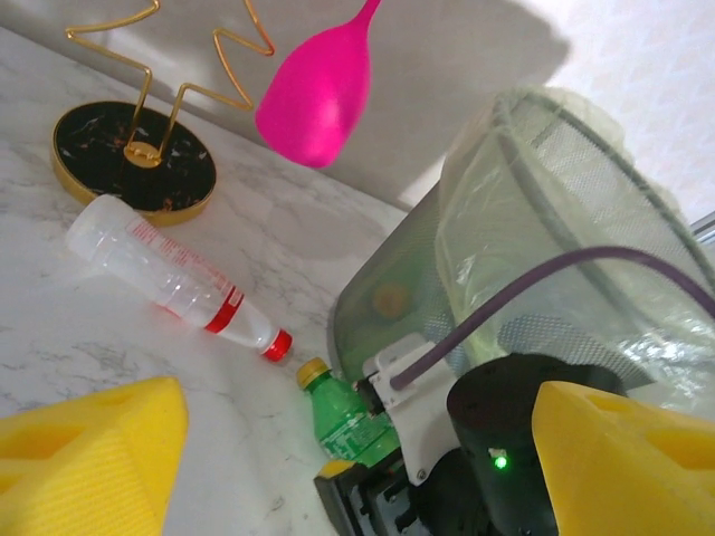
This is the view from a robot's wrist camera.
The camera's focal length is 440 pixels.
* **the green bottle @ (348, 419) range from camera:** 0.375 metres.
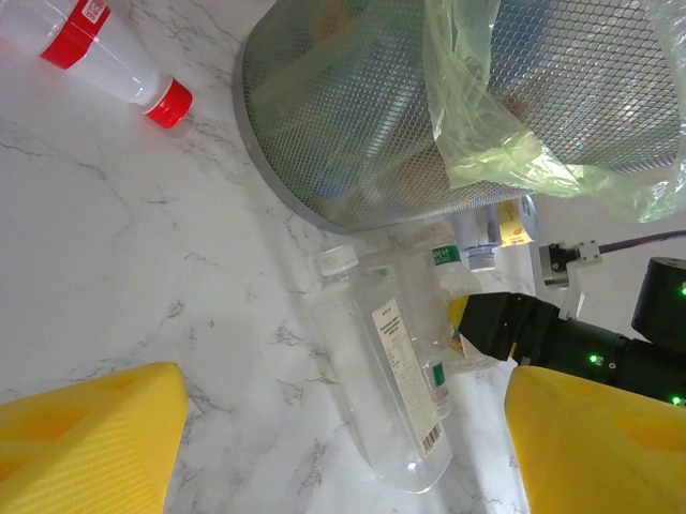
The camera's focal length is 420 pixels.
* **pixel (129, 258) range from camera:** 0.252 metres.
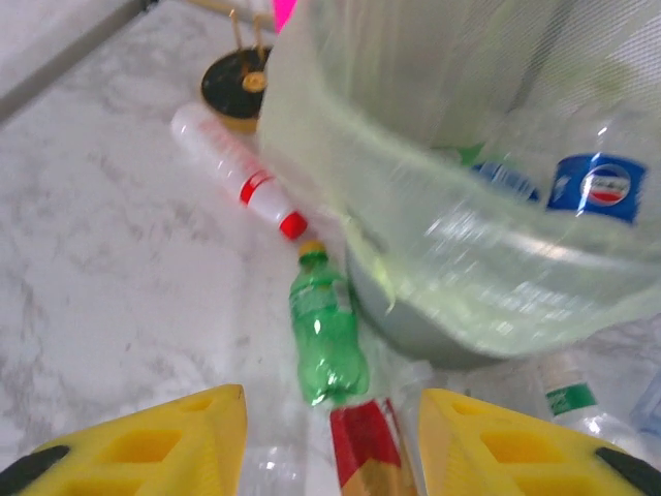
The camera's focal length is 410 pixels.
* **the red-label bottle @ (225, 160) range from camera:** 0.452 metres.
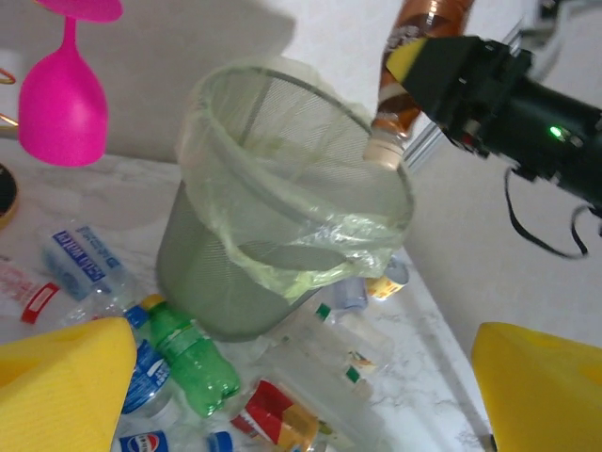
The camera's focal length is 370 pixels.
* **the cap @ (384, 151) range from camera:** 0.310 metres.
